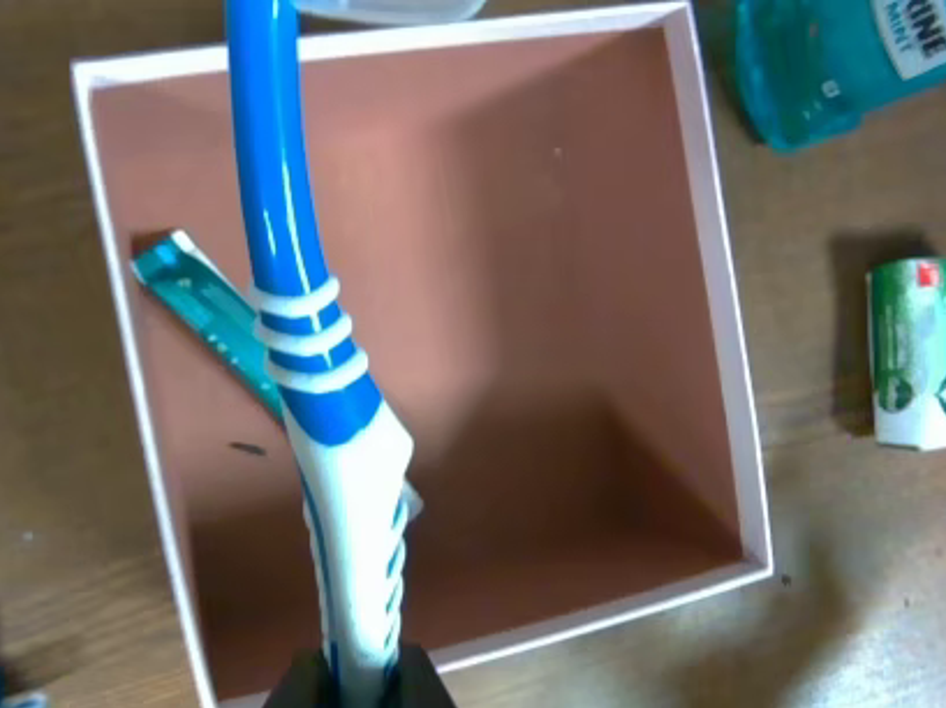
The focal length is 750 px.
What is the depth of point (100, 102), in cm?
22.0
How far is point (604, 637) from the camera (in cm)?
34.4
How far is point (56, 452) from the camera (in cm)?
29.2
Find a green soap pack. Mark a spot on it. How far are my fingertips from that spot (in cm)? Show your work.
Where the fingertips would meet: at (361, 683), depth ≈ 9.5 cm
Green soap pack: at (937, 332), depth ≈ 33.5 cm
Ahead = object depth - fingertip depth = 33.5 - 9.5 = 24.0 cm
Right of the fingertips ≈ 25.8 cm
Down from the fingertips ≈ -7.2 cm
Distance = sqrt(ahead^2 + right^2 + down^2) = sqrt(24.0^2 + 25.8^2 + (-7.2)^2) = 36.0 cm
